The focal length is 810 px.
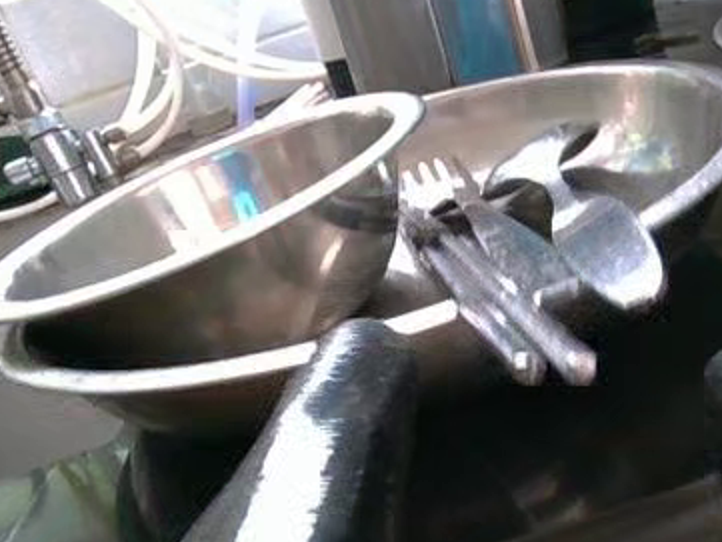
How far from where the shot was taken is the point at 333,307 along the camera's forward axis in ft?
0.61

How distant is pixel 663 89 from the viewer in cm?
22.2

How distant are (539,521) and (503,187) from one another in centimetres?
10.6

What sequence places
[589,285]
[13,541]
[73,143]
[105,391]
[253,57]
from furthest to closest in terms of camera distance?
[253,57], [73,143], [13,541], [105,391], [589,285]

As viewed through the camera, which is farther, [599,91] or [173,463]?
[599,91]

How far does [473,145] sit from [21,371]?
0.16m

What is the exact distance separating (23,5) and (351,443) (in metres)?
0.59

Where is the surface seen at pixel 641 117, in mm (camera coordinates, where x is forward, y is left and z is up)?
(225, -80, 44)

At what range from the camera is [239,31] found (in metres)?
0.59

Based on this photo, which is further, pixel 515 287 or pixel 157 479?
pixel 157 479

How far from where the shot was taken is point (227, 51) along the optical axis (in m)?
0.55

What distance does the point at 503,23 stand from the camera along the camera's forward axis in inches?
14.88

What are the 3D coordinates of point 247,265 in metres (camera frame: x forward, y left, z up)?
(0.169, 0.023, 0.001)

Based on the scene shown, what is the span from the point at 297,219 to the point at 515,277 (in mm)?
54

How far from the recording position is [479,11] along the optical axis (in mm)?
377

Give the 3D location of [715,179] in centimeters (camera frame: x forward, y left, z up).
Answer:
(14.7, -6.6, 1.8)

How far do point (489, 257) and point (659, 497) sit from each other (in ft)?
0.17

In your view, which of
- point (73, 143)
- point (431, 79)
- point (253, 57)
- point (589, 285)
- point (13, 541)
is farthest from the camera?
point (253, 57)

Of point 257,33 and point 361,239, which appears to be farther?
point 257,33

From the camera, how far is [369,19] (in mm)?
392

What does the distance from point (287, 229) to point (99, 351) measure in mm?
50

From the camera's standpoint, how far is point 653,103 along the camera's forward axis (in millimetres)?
224

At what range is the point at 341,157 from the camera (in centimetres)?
23.5
